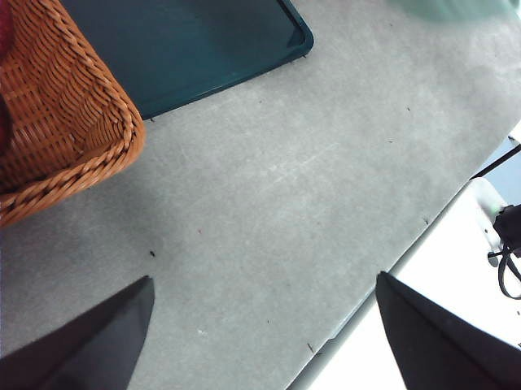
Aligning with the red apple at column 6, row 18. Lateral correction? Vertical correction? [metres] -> 0.18 meters to the left; 0.10 meters up.
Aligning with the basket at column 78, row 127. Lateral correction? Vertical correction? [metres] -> 0.14 meters to the left; 0.02 meters up.
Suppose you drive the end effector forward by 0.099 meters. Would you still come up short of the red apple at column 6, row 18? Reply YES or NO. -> YES.
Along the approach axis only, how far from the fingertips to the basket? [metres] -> 0.18 meters.
